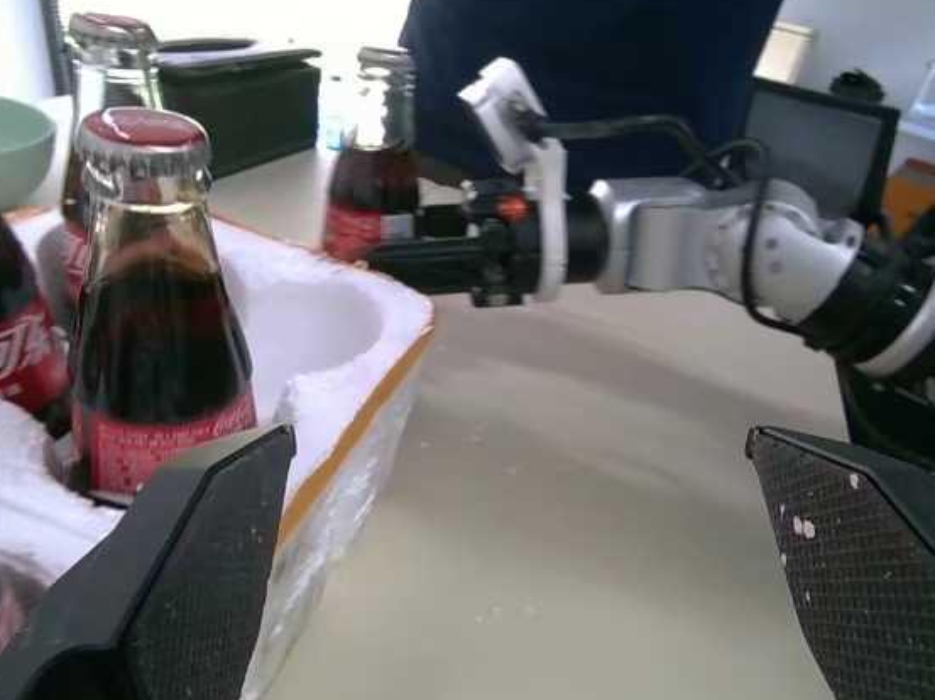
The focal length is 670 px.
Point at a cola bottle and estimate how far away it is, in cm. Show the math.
Position in the image: (372, 207)
Endpoints: (367, 247), (393, 49)
Size in pixels = sqrt((393 - 367)^2 + (247 - 49)^2) = 200 px
Physical size ≈ 8.9 cm
Distance = focal length * physical size / size in pixels = 670 * 8.9 / 200 = 29.8 cm
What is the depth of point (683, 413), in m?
0.42
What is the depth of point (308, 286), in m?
0.28
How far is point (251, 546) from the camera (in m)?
0.09
